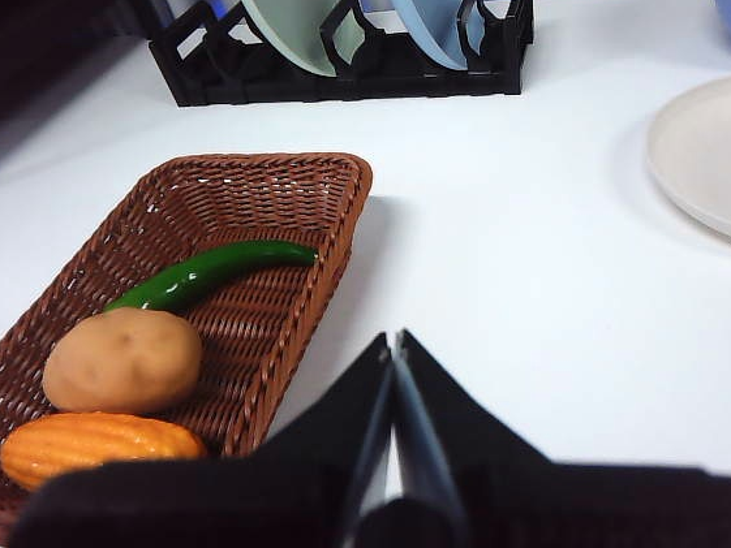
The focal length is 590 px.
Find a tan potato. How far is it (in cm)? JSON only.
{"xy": [128, 359], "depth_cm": 32.1}
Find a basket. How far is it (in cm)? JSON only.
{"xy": [197, 203], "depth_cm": 47.9}
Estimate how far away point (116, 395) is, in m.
0.318
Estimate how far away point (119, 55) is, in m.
0.865
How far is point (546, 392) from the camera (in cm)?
33.6
